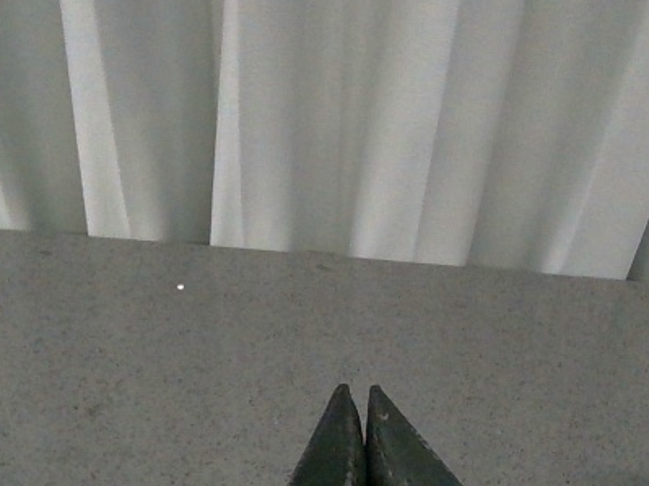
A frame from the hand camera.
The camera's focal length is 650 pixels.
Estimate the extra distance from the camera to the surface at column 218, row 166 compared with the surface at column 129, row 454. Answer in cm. Around 20.4 centimetres.
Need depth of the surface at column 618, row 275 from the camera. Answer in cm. Around 67.9 centimetres.
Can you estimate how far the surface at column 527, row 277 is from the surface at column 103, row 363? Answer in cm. Around 42.5 centimetres.
